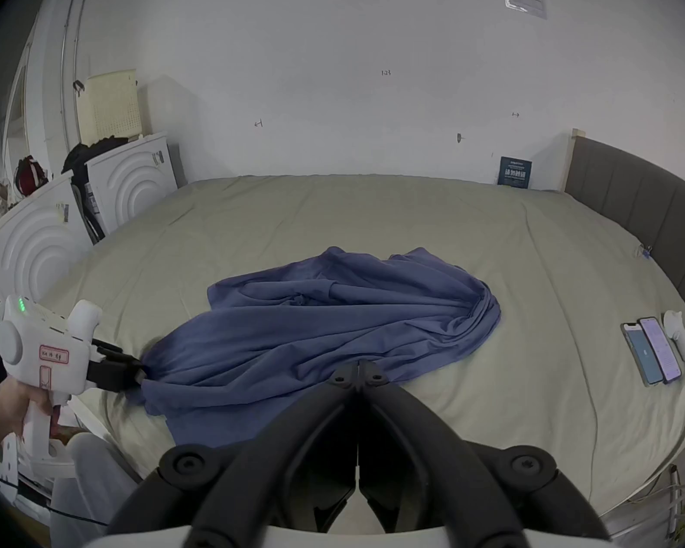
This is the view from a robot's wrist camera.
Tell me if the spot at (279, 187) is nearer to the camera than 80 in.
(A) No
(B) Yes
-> (B) Yes
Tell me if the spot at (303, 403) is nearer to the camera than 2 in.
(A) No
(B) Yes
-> (A) No
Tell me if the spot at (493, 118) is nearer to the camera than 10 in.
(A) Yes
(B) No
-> (B) No
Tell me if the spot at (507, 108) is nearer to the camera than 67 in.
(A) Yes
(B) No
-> (A) Yes
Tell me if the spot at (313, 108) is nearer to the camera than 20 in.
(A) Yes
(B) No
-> (B) No
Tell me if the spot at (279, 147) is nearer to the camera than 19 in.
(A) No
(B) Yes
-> (A) No
